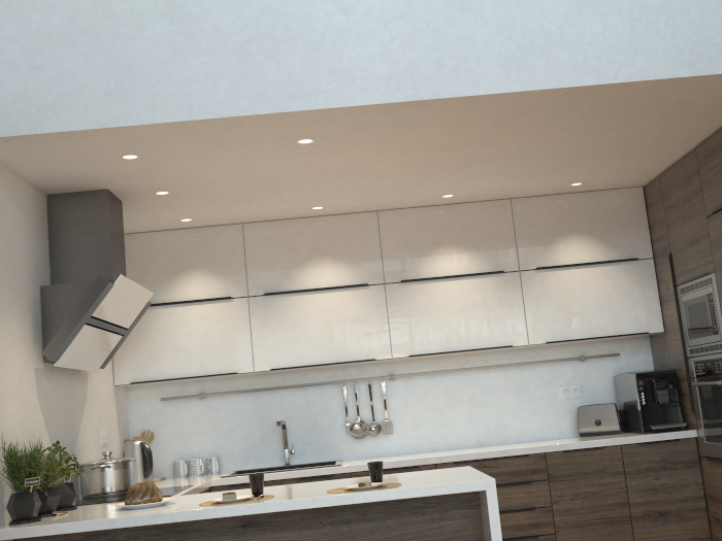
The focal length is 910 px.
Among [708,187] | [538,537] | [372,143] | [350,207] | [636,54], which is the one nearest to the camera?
[636,54]

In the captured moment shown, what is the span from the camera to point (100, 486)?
181 inches

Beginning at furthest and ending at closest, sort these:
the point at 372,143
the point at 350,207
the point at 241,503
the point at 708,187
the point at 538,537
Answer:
the point at 350,207
the point at 538,537
the point at 708,187
the point at 372,143
the point at 241,503

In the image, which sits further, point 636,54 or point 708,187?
point 708,187

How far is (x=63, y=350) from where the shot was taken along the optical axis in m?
4.32

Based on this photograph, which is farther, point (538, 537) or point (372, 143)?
point (538, 537)

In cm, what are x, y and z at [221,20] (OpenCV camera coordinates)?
(-58, -105, 382)

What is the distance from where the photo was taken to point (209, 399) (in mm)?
5960

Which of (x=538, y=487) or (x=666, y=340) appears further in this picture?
(x=666, y=340)

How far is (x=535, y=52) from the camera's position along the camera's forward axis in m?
3.81

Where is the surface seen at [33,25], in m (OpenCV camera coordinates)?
(-1.36, -1.02, 3.81)

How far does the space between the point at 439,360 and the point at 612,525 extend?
1.48 metres

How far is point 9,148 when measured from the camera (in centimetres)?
390

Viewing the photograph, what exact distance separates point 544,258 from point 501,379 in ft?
2.80

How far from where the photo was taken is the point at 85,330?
4425 millimetres

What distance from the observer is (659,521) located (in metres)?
5.29

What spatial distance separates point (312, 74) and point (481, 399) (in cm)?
291

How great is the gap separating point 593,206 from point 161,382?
9.74 feet

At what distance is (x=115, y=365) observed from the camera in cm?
567

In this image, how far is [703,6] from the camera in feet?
12.6

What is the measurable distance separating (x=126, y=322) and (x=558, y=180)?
8.67ft

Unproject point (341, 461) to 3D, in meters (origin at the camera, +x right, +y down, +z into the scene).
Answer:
(-0.12, 1.20, 5.75)

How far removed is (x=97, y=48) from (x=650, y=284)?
145 inches
